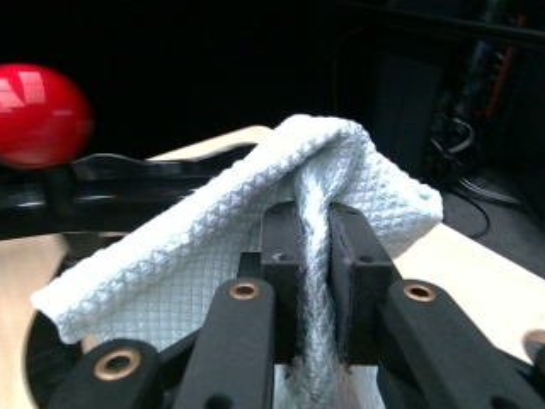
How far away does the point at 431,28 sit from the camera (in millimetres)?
1036

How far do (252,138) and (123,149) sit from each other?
575 mm

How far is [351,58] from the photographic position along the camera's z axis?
1347mm

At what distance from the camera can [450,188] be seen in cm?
165.1

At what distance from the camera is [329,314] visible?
85mm

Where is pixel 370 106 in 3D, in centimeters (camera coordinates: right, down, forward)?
(36.8, -36.8, 138.8)

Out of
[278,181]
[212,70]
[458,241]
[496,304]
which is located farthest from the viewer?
[212,70]

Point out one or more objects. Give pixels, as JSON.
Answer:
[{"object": "white waffle-weave cloth", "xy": [254, 232]}]

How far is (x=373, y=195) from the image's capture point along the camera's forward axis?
0.12 metres

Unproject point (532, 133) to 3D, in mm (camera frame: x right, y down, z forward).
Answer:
(978, -266, 1379)

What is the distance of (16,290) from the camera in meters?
0.38

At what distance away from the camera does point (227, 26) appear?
3.678ft

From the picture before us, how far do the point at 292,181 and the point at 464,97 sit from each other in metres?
1.65

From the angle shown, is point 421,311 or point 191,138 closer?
point 421,311

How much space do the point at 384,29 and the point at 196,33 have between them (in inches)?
24.03

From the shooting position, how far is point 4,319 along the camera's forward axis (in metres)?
0.35

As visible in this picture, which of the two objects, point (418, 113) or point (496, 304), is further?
point (418, 113)

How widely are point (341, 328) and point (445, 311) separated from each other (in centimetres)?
2.4
